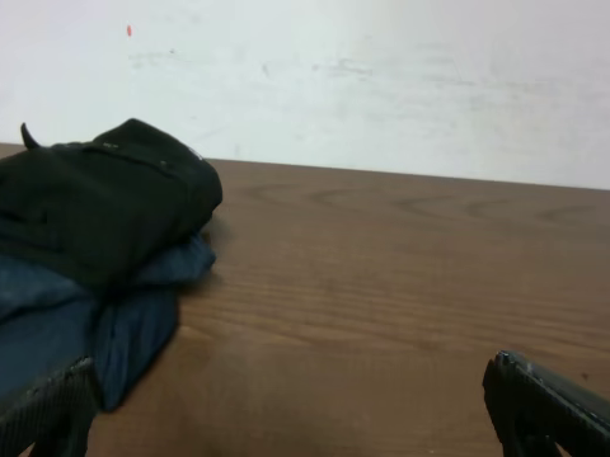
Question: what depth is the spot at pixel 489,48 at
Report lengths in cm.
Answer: 53.0 cm

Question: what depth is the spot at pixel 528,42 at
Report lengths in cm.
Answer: 52.6 cm

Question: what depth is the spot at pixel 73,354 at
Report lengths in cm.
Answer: 24.0 cm

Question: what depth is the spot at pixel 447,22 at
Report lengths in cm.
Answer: 51.3 cm

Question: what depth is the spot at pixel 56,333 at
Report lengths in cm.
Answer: 24.5 cm

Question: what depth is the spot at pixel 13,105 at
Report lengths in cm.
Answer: 56.9 cm

